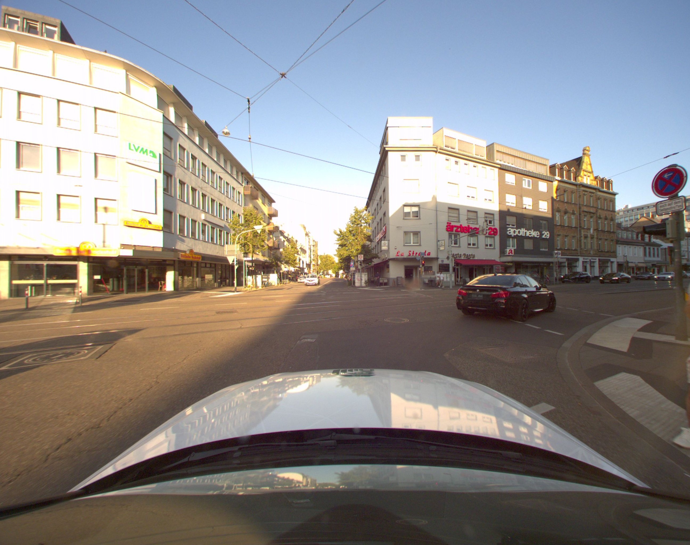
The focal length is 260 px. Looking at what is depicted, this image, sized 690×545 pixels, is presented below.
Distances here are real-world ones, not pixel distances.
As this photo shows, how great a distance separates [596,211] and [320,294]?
177 ft

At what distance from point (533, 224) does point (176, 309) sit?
45.0 m

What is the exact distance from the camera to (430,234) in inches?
1190

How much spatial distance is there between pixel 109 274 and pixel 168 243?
1244 cm

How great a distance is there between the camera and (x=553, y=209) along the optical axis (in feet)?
132

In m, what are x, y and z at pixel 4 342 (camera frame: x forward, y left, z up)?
(5.81, 7.78, -1.59)

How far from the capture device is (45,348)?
17.2 ft

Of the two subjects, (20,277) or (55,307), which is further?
(20,277)

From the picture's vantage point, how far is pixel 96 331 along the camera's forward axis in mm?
6894

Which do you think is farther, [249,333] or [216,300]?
[216,300]

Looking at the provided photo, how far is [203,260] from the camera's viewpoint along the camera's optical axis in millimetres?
23333

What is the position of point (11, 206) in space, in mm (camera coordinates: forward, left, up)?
(15886, 20812, 3907)

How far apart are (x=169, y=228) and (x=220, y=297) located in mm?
8300

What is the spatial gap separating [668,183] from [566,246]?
46.3 m

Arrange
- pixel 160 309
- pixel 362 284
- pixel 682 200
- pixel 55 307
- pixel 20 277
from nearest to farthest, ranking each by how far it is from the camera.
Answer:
pixel 682 200 → pixel 160 309 → pixel 55 307 → pixel 20 277 → pixel 362 284

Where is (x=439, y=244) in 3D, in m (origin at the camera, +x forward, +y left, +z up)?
(30.50, -10.56, 3.04)

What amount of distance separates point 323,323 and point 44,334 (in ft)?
23.5

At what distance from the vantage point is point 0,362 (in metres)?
4.37

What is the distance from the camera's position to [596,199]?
151 feet

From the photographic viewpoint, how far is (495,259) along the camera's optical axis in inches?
1353

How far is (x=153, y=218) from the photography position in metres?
19.7

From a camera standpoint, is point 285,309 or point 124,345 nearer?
point 124,345

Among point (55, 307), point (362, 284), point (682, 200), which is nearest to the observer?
point (682, 200)
